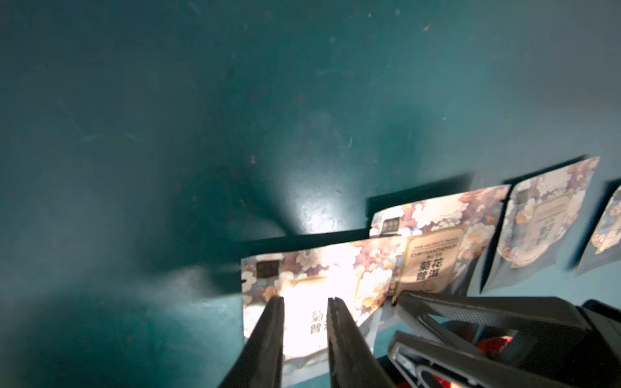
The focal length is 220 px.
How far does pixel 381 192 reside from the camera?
10.2 centimetres

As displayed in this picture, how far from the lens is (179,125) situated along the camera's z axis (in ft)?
0.226

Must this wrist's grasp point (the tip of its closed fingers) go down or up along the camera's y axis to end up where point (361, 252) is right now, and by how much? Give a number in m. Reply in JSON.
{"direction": "up", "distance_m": 0.020}

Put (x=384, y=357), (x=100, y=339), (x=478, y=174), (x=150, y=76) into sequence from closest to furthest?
(x=150, y=76) → (x=100, y=339) → (x=478, y=174) → (x=384, y=357)

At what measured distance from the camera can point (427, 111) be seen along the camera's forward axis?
0.095 metres

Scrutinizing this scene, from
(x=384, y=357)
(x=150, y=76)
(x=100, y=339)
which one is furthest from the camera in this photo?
(x=384, y=357)

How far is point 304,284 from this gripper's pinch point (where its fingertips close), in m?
0.013

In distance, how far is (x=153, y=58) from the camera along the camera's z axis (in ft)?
0.202

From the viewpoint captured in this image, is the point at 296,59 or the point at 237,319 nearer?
the point at 296,59

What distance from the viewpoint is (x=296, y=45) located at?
2.81 inches

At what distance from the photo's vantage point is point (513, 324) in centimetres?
11.4

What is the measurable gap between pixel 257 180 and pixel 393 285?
0.323 feet

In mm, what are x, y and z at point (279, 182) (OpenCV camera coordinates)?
(-11, -2, 86)

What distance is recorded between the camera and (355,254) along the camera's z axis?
0.108 meters

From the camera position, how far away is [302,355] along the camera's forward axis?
12.4cm

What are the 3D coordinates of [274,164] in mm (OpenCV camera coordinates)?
(-13, -8, 82)

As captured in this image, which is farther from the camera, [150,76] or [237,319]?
[237,319]

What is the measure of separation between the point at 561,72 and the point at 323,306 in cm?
16.6

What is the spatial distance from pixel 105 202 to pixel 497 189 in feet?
0.589

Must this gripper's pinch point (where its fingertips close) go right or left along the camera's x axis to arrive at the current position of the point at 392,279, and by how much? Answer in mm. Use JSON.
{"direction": "right", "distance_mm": 48}

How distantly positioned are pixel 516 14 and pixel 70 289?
200 millimetres

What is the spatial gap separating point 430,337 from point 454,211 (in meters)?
0.065

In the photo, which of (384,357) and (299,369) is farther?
(384,357)

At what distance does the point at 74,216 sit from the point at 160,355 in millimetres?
68

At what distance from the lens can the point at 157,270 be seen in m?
0.083

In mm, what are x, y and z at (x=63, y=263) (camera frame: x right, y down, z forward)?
(-82, 24, 73)

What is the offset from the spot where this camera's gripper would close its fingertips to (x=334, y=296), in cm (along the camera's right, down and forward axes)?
(1.4, 0.3, 1.9)
